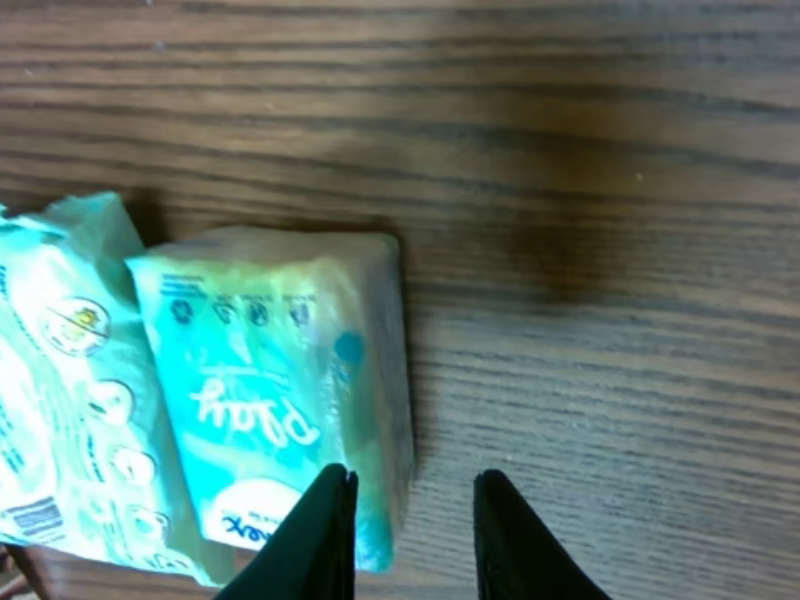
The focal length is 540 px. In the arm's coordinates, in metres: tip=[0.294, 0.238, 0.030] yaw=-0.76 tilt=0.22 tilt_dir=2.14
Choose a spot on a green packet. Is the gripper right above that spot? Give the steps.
Green packet: pixel (27, 369)
Where the gripper would land: (462, 385)
Error right in the picture ≈ -0.100 m
Error up in the picture ≈ 0.006 m
Picture right, in the arm's axes = (cos(yaw), sin(yaw)) = (cos(-0.76), sin(-0.76)) = (0.725, -0.689)
Picture up, in the arm's axes = (-sin(yaw), cos(yaw)) = (0.689, 0.725)
Move = error right × picture right + error up × picture up = -0.100 × (0.725, -0.689) + 0.006 × (0.689, 0.725) = (-0.068, 0.073) m
Goal = tip + move = (0.294, 0.238) + (-0.068, 0.073) = (0.226, 0.311) m
Length of the move = √((-0.068)² + 0.073²) = 0.100 m
Lined up (within 0.02 m)? 0.100 ≥ 0.02, so no
